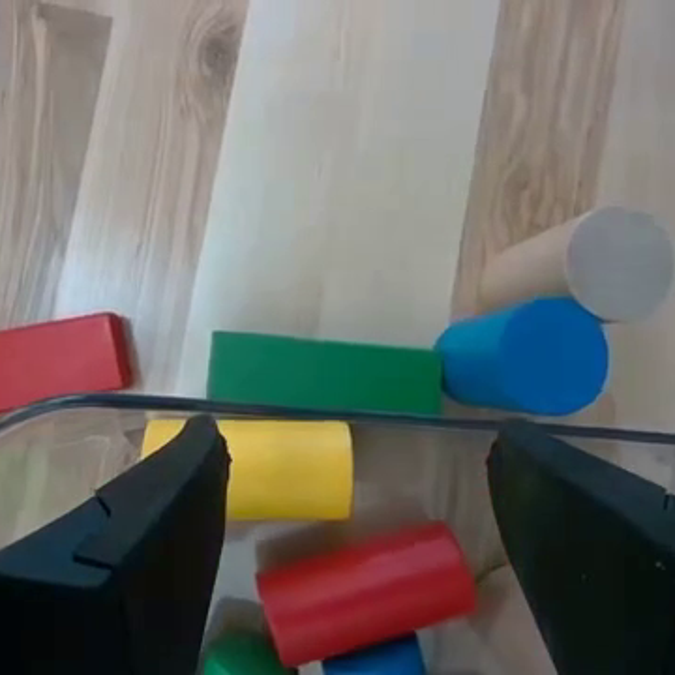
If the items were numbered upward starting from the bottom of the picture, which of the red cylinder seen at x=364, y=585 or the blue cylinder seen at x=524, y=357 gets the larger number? the blue cylinder
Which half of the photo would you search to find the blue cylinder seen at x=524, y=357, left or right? right
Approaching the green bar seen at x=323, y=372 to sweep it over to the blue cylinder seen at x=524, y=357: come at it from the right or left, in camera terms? left
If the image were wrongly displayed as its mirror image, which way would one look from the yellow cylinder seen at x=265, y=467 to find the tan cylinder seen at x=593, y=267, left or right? left
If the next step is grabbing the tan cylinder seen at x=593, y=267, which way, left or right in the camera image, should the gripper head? right
